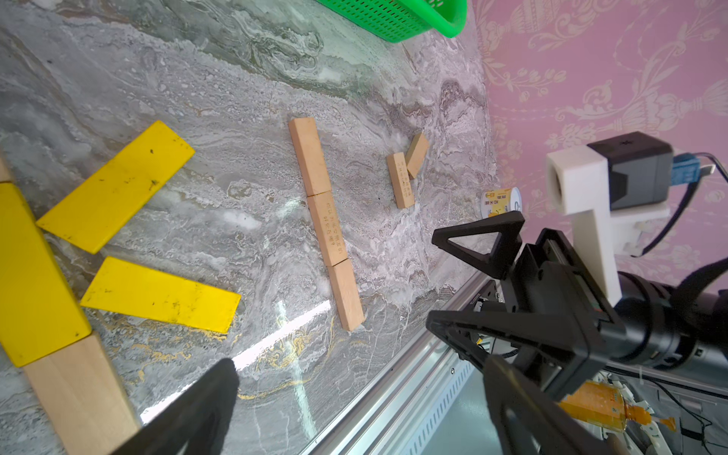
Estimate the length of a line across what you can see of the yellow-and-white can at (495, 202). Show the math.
Real span ≈ 8.7 cm
Edge pixels: (480, 205), (521, 197)
Span in pixels = √((521 − 480)² + (205 − 197)²) = 42 px
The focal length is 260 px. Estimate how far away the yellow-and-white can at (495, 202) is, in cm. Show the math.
Distance = focal length × real span ÷ span in pixels = 260 × 8.7 ÷ 42 = 53.9 cm
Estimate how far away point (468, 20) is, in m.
0.59
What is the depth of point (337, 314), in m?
0.30
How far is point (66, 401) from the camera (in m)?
0.15
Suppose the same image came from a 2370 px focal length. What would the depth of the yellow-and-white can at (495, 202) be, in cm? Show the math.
Distance = focal length × real span ÷ span in pixels = 2370 × 8.7 ÷ 42 = 490.9 cm
